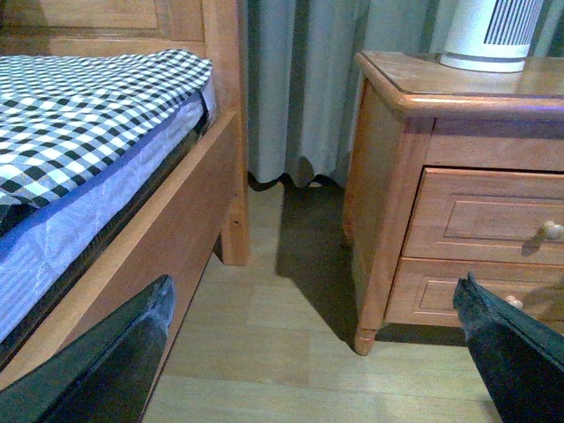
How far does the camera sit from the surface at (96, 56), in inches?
~25.3 inches.
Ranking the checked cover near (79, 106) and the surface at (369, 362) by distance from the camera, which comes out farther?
The surface at (369, 362).
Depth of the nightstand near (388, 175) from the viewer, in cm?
~47.7 centimeters.
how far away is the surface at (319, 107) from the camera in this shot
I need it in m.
~1.015 meters.
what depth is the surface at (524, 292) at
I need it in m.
~0.541 meters.
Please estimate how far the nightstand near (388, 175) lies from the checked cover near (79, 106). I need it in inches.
~14.7 inches.
